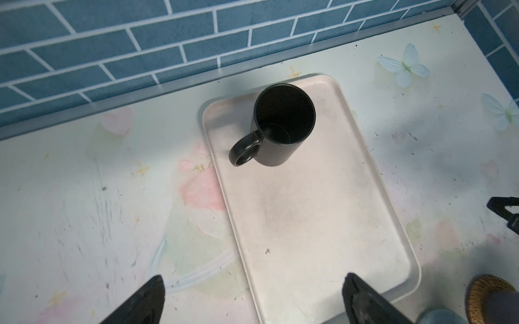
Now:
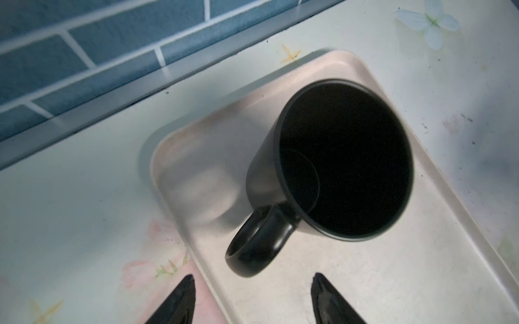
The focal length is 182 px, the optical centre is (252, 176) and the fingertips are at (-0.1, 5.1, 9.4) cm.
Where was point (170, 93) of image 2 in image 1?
[220, 82]
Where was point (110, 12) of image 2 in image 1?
[202, 38]
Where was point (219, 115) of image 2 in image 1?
[242, 98]
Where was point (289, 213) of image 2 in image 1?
[259, 135]
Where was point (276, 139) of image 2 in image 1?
[255, 109]
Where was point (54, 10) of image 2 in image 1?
[180, 36]
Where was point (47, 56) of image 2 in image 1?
[170, 54]
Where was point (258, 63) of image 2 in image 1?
[272, 74]
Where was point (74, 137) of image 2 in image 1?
[166, 95]
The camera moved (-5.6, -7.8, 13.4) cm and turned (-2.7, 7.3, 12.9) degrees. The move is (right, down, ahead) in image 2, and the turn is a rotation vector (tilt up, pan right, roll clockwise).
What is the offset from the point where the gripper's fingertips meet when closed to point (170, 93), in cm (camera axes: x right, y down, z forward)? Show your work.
Same point in image 1: (220, 82)
Lens distortion: small, but non-square pixels can throw off triangulation
Depth ≈ 19.4 cm
Right of the camera ≈ -8.7 cm
Down from the camera ≈ -8.3 cm
Offset = (right, down, depth) − fingertips = (-8.7, -8.3, 19.4) − (-0.1, 5.1, 9.4) = (-8.6, -13.4, 10.0) cm
If I closed now, would that point be between the fingertips? no
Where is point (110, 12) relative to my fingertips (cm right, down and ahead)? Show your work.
Same point in image 1: (202, 38)
Lens distortion: small, but non-square pixels can throw off triangulation
Depth ≈ 14.5 cm
Right of the camera ≈ -11.3 cm
Down from the camera ≈ -12.2 cm
Offset = (right, down, depth) − fingertips = (-11.3, -12.2, 14.5) − (-0.1, 5.1, 9.4) = (-11.2, -17.3, 5.1) cm
If I closed now, would that point be between the fingertips? no
